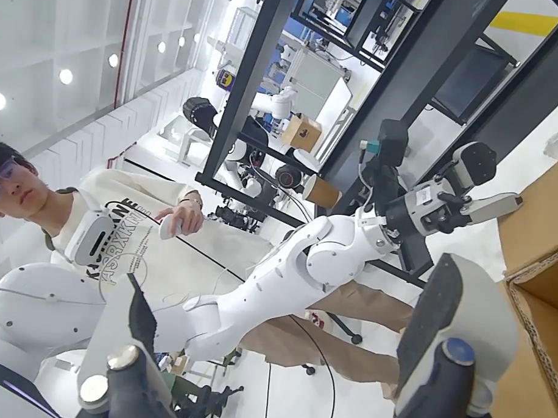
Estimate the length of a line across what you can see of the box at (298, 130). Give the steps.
Actual span ~ 18.2 cm
Opposite edges: (288, 125), (317, 141)
Apparent span = sqrt((317 - 288)**2 + (141 - 125)**2) = 33 px
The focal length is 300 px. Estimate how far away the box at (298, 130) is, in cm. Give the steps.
Distance = focal length * actual span / apparent span = 300 * 18.2 / 33 = 165.5 cm
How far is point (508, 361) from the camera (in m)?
0.076
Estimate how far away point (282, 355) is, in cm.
90.4
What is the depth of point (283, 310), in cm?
49.3
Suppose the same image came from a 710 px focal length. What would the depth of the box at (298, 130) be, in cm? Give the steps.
Distance = focal length * actual span / apparent span = 710 * 18.2 / 33 = 391.6 cm
